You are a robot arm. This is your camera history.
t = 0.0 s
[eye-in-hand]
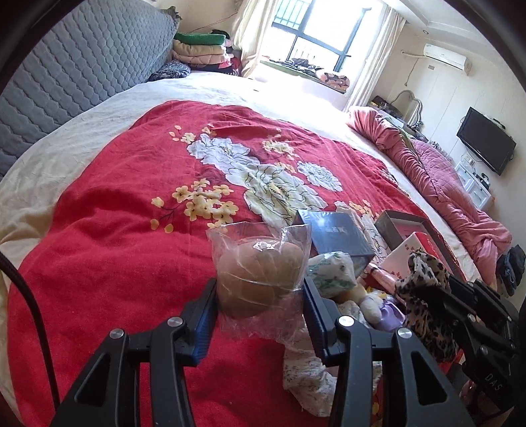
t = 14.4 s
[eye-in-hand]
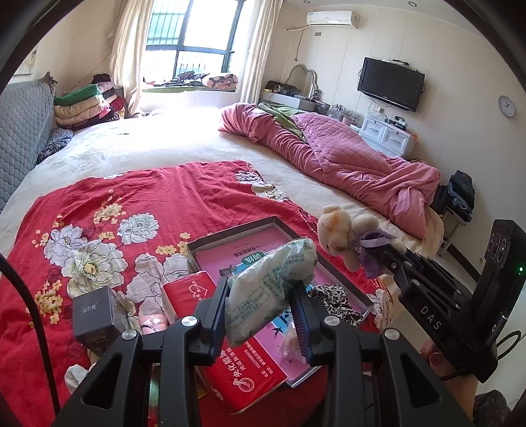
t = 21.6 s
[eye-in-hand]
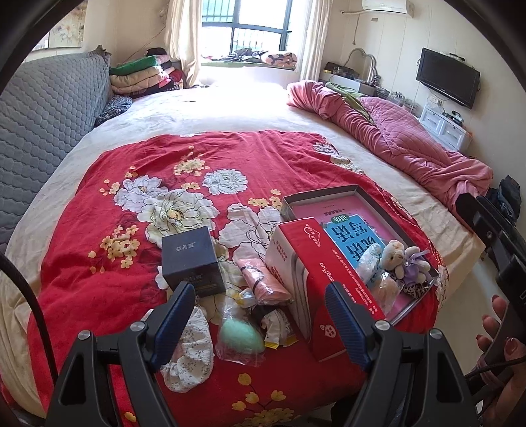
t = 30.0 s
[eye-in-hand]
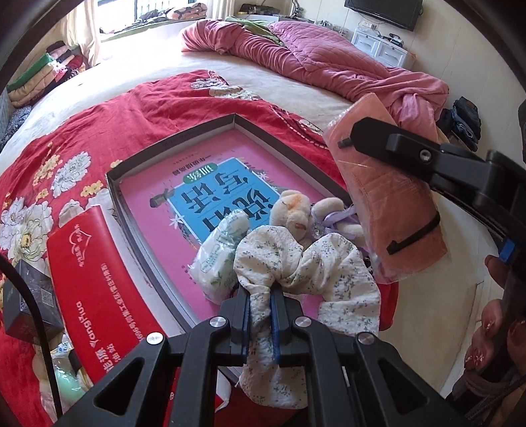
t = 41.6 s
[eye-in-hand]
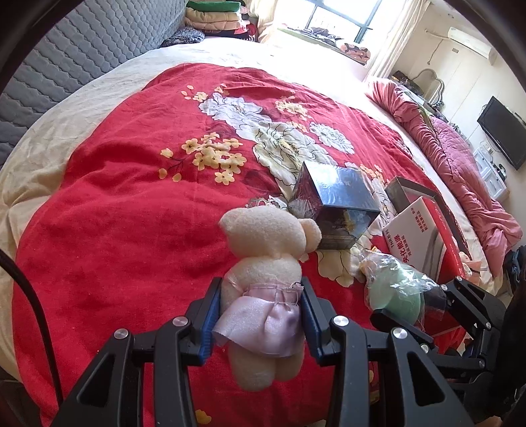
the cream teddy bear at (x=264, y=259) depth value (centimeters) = 10.4
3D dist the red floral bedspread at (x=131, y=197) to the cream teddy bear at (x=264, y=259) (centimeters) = 16.3
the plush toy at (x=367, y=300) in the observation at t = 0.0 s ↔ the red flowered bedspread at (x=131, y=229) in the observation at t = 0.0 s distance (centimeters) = 26.4
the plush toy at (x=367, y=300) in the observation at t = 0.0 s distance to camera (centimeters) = 17.1
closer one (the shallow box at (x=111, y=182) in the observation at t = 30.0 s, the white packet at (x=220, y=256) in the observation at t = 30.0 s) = white packet
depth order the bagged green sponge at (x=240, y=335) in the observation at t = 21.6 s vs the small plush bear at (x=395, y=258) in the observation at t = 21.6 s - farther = small plush bear
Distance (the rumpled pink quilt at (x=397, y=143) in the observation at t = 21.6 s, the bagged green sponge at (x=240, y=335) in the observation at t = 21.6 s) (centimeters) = 89.7
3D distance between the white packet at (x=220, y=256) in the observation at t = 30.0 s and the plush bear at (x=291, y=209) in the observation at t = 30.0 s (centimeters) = 8.7
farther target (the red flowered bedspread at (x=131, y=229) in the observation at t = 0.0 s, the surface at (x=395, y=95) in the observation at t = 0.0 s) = surface at (x=395, y=95) in the observation at t = 0.0 s
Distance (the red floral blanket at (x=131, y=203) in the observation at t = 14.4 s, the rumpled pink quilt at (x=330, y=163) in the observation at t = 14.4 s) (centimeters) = 72.9
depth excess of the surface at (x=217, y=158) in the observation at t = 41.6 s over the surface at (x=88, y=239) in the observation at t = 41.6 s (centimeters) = 12.4
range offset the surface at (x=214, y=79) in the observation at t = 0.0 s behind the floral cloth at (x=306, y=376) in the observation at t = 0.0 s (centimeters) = 96.4
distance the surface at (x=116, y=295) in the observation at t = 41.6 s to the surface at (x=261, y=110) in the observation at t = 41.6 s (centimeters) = 41.1
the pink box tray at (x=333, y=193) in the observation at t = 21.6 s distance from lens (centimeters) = 46.3
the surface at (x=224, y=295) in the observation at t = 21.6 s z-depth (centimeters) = 28.1
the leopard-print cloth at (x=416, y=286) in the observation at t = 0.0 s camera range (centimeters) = 9.5
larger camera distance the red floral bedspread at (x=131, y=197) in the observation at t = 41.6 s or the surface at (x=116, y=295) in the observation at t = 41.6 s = red floral bedspread at (x=131, y=197) in the observation at t = 41.6 s
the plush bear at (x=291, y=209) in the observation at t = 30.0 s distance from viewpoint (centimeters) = 19.0
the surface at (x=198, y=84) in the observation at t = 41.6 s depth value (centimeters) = 39.3
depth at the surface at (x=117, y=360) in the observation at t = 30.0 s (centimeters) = 7.1
